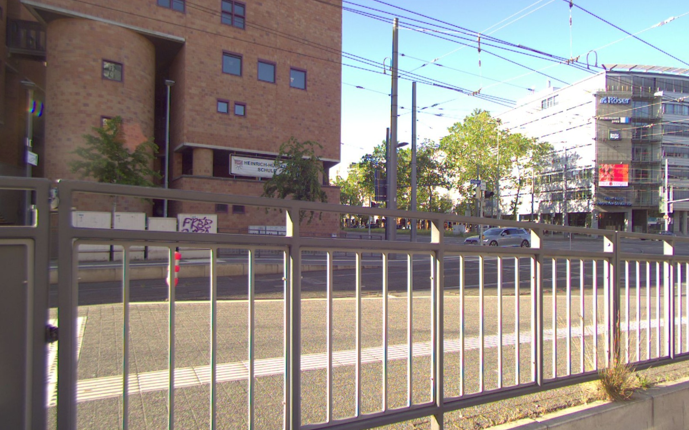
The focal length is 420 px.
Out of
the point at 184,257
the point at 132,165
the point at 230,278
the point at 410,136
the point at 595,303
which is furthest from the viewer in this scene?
the point at 410,136

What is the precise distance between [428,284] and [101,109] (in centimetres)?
2427

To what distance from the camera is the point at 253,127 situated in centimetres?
3078

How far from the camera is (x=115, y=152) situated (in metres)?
21.2

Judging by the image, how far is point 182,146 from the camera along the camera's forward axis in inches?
1179

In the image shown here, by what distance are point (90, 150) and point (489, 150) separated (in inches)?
2170

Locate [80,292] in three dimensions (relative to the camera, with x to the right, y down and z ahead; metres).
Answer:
(-4.91, 1.40, 8.03)

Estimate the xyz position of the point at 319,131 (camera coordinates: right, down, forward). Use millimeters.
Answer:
(-1974, -6417, 33804)

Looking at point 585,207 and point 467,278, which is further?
point 585,207

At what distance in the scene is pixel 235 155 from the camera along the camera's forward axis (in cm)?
3029

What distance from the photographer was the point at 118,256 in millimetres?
12447

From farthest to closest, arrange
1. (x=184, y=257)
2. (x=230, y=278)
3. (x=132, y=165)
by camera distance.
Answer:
(x=132, y=165)
(x=184, y=257)
(x=230, y=278)

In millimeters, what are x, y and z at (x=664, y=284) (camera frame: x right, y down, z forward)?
(2272, 474, 2940)

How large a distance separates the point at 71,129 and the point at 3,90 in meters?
15.0

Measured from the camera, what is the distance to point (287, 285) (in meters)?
9.30

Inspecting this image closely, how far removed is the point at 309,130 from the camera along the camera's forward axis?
1312 inches

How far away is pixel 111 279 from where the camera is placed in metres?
9.84

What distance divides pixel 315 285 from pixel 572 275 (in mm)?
7147

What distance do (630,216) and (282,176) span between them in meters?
66.4

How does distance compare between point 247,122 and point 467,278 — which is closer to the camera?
point 467,278

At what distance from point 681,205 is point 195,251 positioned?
3064 inches

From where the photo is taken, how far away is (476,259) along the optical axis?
16070 millimetres

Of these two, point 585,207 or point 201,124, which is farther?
point 585,207
